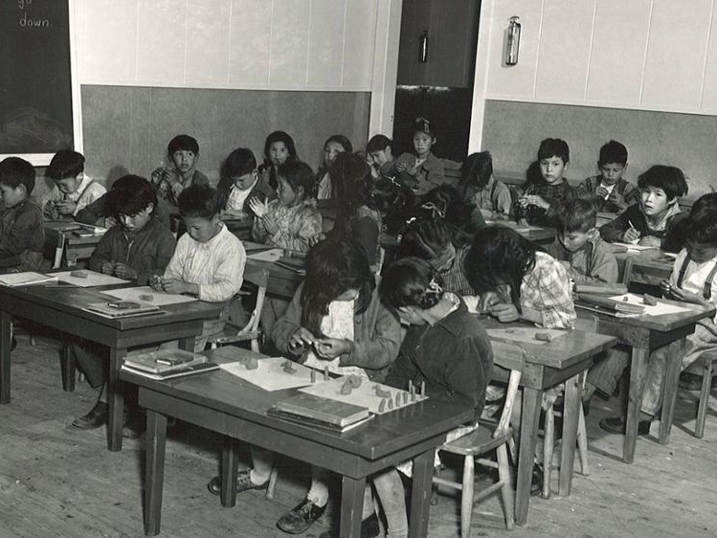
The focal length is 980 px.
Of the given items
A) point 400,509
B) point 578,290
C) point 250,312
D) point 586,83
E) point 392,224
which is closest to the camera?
point 400,509

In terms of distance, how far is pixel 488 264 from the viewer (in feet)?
13.7

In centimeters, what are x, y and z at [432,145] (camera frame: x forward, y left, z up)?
(966, -72, 120)

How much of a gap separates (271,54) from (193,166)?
1823 millimetres

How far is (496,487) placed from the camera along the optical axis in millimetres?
3745

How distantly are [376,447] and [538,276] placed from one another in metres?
1.78

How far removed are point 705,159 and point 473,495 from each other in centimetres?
501

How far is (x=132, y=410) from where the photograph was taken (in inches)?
186

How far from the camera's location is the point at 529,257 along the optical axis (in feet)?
13.9

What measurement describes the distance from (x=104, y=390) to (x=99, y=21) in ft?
11.9

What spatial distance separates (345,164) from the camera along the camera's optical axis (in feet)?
24.5

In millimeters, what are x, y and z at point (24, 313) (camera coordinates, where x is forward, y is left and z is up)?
(4373, 1498, -200)

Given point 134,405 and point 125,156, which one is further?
point 125,156

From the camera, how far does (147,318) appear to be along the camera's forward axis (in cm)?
404

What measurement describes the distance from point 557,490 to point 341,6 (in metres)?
6.23

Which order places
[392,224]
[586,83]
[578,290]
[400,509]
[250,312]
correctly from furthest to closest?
[586,83] → [392,224] → [250,312] → [578,290] → [400,509]

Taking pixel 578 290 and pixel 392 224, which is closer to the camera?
pixel 578 290

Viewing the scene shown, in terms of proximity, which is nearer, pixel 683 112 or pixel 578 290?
pixel 578 290

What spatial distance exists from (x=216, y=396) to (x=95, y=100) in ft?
16.2

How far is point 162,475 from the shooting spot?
338 centimetres

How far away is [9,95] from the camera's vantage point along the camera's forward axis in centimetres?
692

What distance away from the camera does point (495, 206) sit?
7.81m

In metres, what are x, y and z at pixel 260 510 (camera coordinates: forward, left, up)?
(3.81, 0.38, -0.94)
